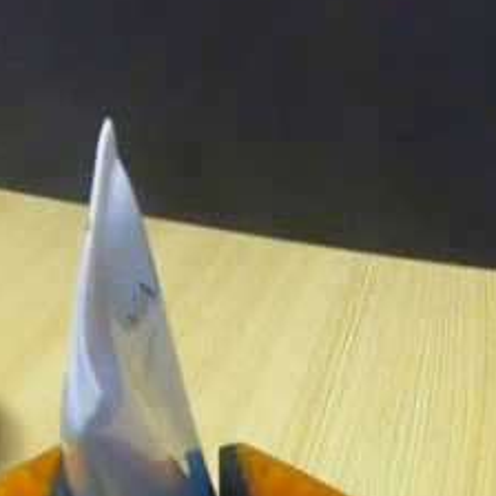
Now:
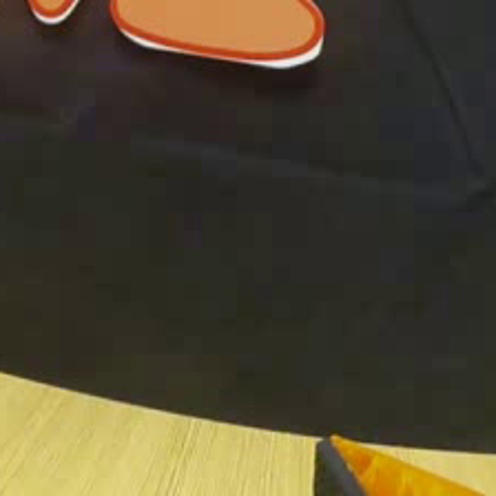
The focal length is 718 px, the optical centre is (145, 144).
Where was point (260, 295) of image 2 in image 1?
[435, 111]
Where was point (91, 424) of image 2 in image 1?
[272, 266]
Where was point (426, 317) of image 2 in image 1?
out of view
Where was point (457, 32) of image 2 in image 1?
out of view
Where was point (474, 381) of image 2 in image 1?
out of view
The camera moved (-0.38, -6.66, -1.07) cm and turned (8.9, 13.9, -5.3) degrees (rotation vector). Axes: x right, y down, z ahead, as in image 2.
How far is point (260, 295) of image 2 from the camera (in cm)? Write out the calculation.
Match in image 1: (435, 111)
Lens distortion: too large to triangulate
Depth by eye ~ 54.3 cm
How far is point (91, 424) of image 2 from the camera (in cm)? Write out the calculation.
Match in image 1: (272, 266)
Lens distortion: too large to triangulate
Depth by eye ~ 58.9 cm
